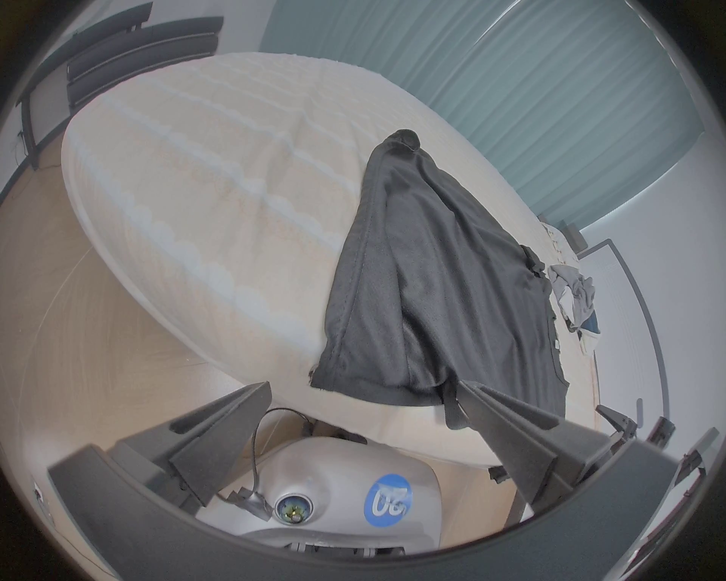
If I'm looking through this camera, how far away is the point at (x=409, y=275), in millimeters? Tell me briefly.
The depth is 163 mm.
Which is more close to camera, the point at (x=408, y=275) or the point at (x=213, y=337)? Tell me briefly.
Pretty sure it's the point at (x=213, y=337).
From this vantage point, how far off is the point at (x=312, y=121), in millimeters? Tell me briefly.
206 mm from the camera.
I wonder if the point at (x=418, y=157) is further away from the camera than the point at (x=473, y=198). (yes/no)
no
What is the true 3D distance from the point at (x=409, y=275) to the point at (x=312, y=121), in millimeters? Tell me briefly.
It comes to 240 mm.
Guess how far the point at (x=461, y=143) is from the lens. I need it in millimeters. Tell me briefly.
682 mm from the camera.
